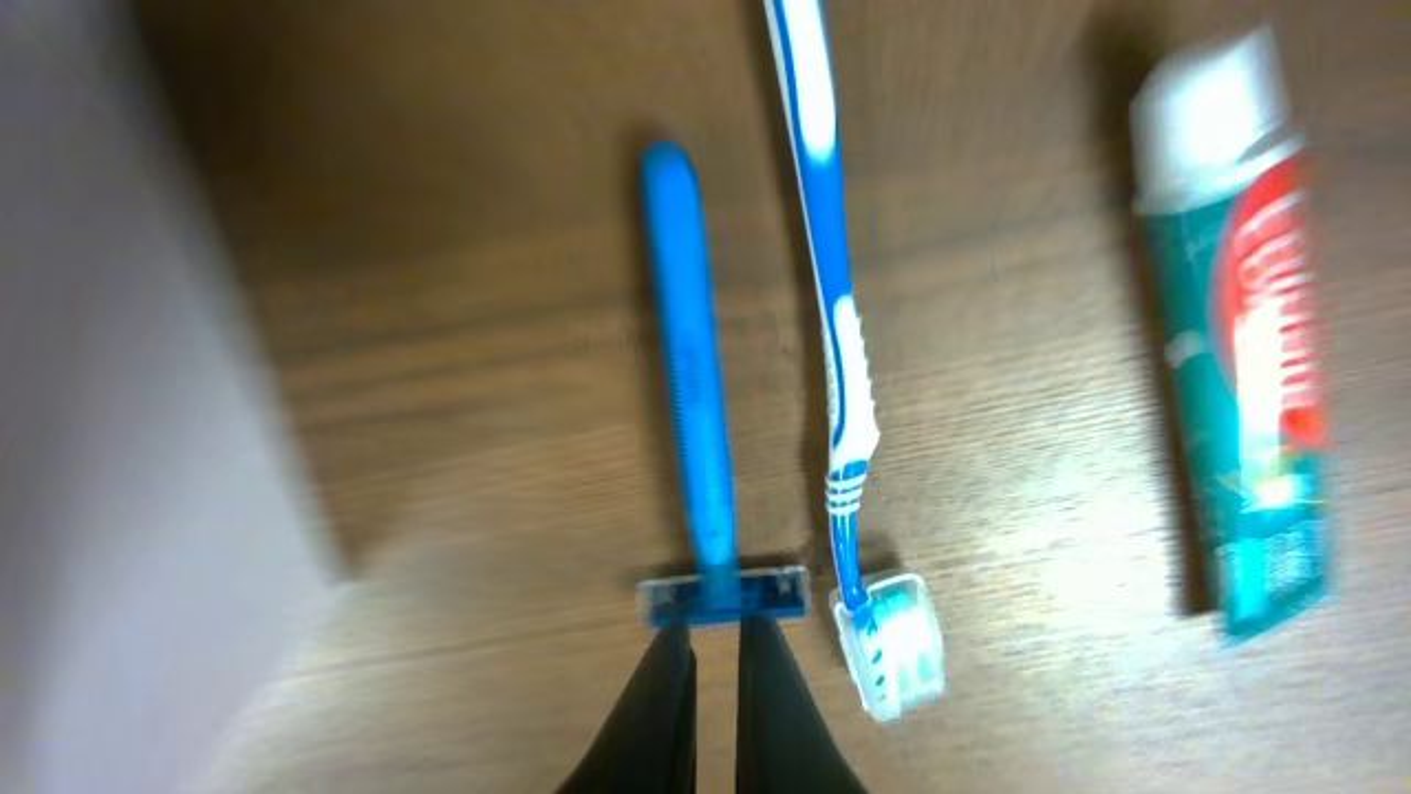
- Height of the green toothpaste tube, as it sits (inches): 0.9
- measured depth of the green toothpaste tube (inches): 5.3
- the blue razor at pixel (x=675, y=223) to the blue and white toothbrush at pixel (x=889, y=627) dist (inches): 4.4
